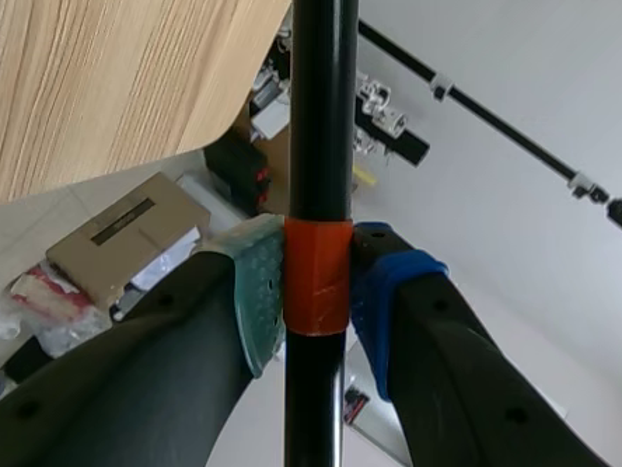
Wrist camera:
Is the camera closer to the surface at (545, 331) than to the surface at (325, 368)?
Answer:
nope
What is the distance between the camera and the surface at (583, 34) (feet)?
Answer:
Roughly 3.9ft from the viewpoint.
Using depth, how far is the surface at (306, 316) from the surface at (583, 34) (feet)?
Answer:
That's roughly 4.4ft.
What is the depth value of the surface at (566, 407) (feet)?
Answer:
Depth: 7.3ft.
Pick the farther one: the surface at (306, 316) or the surface at (598, 370).
Answer:
the surface at (598, 370)
What's the camera depth reading for the surface at (589, 303) (feet)?
Answer:
The depth is 6.4ft.
Find the real distance, not the image one, between the surface at (598, 370) and the surface at (545, 331). Give it in feet.
Answer:
The distance is about 0.9ft.
distance the surface at (566, 407) and the surface at (325, 368)
Give it in feet.
Answer:
Roughly 8.2ft.
